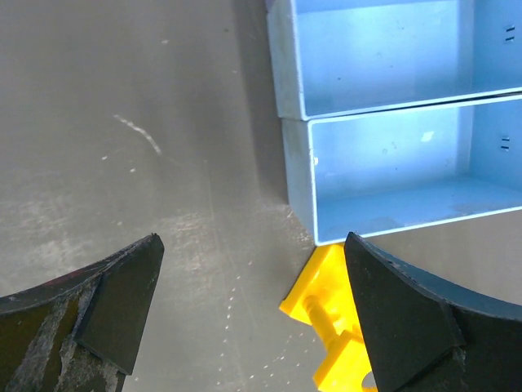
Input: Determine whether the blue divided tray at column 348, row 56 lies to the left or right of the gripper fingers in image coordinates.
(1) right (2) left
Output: (1)
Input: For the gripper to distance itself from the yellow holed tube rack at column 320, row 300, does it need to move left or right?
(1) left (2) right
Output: (1)
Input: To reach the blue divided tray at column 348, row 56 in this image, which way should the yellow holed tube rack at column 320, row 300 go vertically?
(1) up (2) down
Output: (1)
